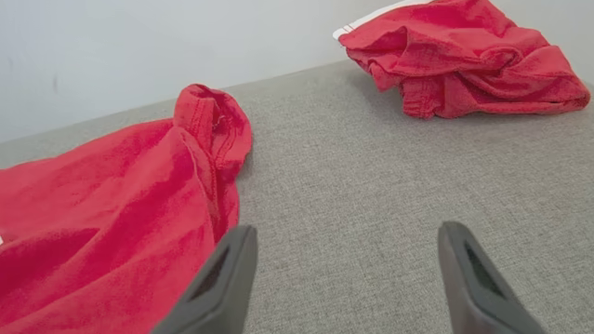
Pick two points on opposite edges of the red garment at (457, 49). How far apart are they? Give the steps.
Real size ≈ 16.2 cm
Edges: (347, 54), (552, 45)
Size in the image = √((552 - 347)² + (54 - 45)²) = 205 px
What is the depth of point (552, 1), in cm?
66.0
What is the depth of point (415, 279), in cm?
21.4
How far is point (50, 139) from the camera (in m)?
0.394
